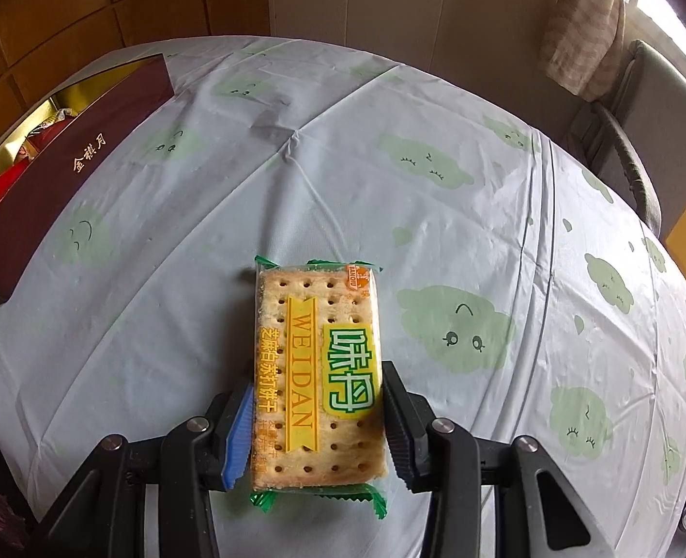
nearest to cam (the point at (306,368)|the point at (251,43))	the point at (306,368)
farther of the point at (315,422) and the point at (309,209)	the point at (309,209)
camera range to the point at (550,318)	148 mm
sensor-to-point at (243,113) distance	212 mm
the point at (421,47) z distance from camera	890 mm
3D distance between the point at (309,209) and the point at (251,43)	365 mm
